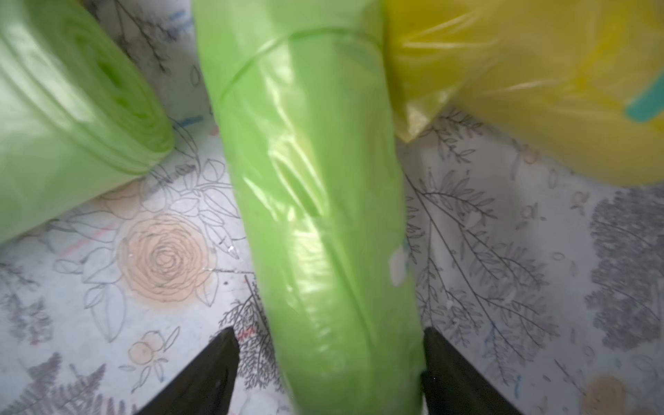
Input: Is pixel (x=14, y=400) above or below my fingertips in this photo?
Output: Below
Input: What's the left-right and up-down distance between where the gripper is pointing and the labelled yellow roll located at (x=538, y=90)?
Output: Right by 62 mm; up by 86 mm
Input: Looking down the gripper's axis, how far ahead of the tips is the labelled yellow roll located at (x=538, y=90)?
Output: 14 mm
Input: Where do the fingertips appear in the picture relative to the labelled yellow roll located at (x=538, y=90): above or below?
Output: Below
